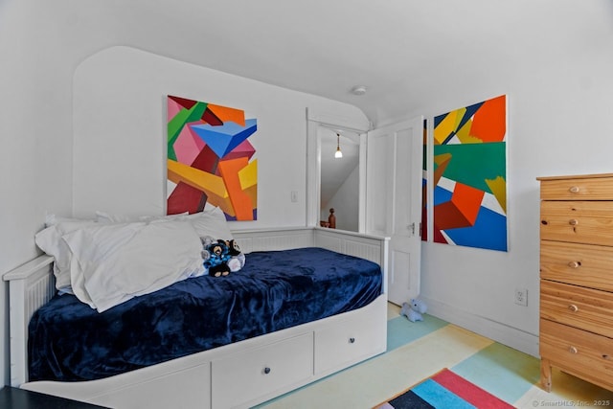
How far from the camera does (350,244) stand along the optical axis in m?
2.41

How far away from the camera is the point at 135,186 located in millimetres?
2131

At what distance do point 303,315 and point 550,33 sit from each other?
2318 mm

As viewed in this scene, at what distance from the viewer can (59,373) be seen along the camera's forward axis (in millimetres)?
1123

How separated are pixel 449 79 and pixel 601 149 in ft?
3.84

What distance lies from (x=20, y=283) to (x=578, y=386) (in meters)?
2.89

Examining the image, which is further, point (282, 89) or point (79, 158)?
point (282, 89)

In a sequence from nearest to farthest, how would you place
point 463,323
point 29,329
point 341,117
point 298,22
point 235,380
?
point 29,329 → point 235,380 → point 298,22 → point 463,323 → point 341,117

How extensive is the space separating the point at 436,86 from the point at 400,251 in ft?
5.28

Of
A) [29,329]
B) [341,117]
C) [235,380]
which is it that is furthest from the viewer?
[341,117]

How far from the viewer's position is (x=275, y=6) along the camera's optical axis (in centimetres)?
162

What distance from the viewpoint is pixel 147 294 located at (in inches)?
54.4

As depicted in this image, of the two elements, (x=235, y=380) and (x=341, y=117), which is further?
(x=341, y=117)

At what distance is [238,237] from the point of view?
8.25 feet

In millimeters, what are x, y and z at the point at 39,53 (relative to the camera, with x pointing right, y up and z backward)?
(-1301, 738, -1388)

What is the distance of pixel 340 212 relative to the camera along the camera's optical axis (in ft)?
19.8

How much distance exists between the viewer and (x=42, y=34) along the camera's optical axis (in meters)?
1.39

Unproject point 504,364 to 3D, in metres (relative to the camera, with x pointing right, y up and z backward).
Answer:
(1.35, -1.09, -1.94)

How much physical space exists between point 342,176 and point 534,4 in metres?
4.13

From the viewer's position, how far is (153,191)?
2203mm

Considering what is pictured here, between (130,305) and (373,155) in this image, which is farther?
(373,155)

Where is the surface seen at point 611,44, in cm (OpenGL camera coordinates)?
(186, 98, -174)

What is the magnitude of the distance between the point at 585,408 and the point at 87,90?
3557mm
